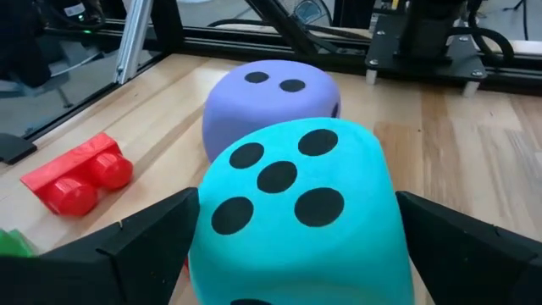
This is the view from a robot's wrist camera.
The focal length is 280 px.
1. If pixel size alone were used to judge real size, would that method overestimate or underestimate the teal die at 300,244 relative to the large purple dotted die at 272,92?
overestimate
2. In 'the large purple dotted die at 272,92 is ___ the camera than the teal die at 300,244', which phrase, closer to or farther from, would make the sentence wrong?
closer to
